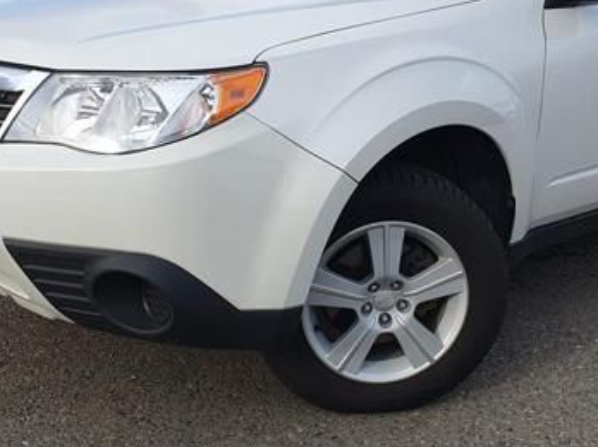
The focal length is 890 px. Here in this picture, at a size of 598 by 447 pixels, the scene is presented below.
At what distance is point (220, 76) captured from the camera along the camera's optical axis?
2115 millimetres

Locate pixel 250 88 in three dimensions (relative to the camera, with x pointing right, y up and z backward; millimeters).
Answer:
(-116, 321, -2130)

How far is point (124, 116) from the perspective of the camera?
6.89 ft

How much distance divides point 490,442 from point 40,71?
157cm

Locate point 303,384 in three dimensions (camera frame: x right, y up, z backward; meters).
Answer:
(0.01, -0.45, -2.54)

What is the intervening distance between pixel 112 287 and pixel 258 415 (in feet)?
2.27

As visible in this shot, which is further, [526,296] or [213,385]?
[526,296]

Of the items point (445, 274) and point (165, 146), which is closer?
point (165, 146)

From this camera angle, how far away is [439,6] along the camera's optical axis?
8.41 feet

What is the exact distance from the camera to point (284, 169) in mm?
2158

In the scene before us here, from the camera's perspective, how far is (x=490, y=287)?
103 inches

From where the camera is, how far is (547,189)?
295cm

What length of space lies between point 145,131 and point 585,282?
7.69 feet

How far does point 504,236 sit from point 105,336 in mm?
1382

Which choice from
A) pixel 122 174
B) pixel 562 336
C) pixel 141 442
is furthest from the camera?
pixel 562 336

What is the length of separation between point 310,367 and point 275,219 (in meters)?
0.53

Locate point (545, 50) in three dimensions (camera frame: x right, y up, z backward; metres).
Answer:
(0.78, 0.55, -2.78)

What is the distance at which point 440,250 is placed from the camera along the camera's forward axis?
8.39 feet

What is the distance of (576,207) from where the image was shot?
3.12 m

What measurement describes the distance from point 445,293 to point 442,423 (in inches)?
15.2

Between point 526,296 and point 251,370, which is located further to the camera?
point 526,296

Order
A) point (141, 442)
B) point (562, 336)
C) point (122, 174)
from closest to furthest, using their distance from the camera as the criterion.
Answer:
point (122, 174), point (141, 442), point (562, 336)

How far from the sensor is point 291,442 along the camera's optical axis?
8.26 feet
